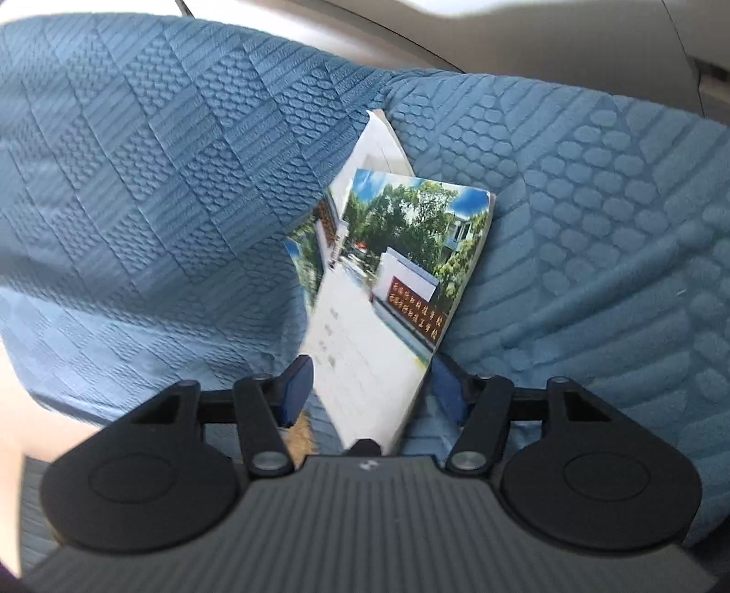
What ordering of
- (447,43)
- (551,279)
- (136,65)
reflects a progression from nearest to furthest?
(551,279) < (136,65) < (447,43)

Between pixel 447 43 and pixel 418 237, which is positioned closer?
pixel 418 237

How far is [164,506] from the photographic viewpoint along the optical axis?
3.9cm

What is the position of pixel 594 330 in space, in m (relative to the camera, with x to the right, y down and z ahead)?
(0.079, 0.014, 0.101)

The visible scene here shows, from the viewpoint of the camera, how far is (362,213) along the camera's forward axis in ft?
0.852

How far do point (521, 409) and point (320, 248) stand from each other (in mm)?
272

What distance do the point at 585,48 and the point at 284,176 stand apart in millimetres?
309

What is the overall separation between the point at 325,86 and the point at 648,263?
291mm

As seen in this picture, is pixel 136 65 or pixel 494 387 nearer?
pixel 494 387

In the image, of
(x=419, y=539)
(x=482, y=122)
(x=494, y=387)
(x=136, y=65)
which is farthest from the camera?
(x=136, y=65)

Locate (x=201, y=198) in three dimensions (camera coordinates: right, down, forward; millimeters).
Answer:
(-176, -94, 310)

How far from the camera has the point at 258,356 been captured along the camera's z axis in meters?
0.448

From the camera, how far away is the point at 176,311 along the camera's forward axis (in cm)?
36.7

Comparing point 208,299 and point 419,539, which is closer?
point 419,539

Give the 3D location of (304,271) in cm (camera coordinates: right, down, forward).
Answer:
(-7.2, -1.9, 35.6)

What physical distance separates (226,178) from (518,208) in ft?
0.913

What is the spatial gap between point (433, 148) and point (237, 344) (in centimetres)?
33.7

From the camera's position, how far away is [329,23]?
1.054ft

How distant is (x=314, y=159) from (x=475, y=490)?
0.324m

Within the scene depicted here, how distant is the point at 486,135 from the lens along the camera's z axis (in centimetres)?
16.3

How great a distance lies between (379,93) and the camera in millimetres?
283

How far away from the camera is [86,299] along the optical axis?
1.063ft

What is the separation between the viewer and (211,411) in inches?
3.21
